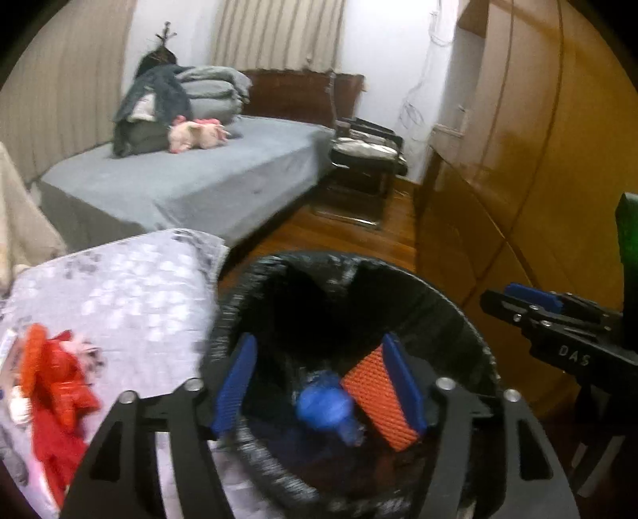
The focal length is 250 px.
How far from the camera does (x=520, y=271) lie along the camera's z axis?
0.35 metres

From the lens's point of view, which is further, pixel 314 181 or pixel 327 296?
pixel 314 181

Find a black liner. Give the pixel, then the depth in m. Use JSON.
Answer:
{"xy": [471, 327], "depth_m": 0.284}

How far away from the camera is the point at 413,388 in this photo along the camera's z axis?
78mm

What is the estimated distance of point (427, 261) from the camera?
3.620ft

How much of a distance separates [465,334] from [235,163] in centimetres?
93.8

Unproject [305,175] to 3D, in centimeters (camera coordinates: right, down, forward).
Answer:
(-7.9, -59.2, 142.2)

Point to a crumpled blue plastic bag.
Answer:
(323, 407)

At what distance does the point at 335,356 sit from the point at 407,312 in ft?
0.44

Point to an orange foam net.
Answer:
(379,395)

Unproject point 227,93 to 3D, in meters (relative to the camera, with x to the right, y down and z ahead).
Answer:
(-0.504, -0.986, 1.010)

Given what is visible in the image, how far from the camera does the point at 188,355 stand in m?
0.21

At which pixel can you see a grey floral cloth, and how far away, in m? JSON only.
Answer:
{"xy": [131, 288], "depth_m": 0.262}

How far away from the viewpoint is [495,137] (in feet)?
1.73

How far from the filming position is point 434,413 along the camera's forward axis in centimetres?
6.5

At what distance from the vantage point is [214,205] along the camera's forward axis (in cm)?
76.4

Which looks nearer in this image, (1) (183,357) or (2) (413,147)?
(1) (183,357)

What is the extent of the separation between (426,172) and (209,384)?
6.752ft

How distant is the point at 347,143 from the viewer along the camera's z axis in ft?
4.33

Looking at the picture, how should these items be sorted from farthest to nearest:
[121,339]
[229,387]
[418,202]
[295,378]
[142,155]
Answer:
[418,202] > [142,155] > [295,378] > [121,339] > [229,387]

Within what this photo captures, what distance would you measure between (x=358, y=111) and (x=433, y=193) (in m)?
1.21
